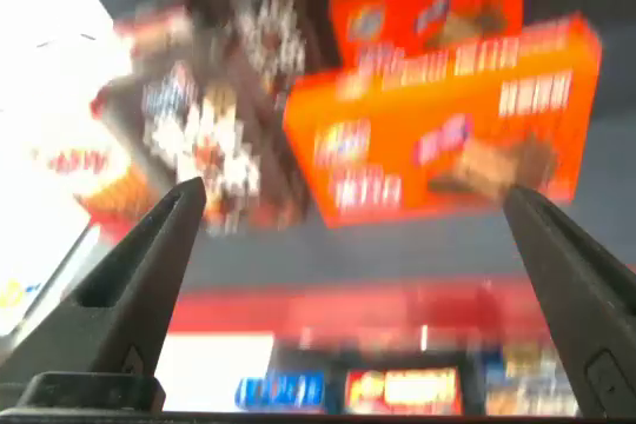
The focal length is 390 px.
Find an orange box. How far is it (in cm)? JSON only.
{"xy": [435, 128], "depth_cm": 23.3}
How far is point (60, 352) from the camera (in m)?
0.068
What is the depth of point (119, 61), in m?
0.254
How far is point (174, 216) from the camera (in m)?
0.103
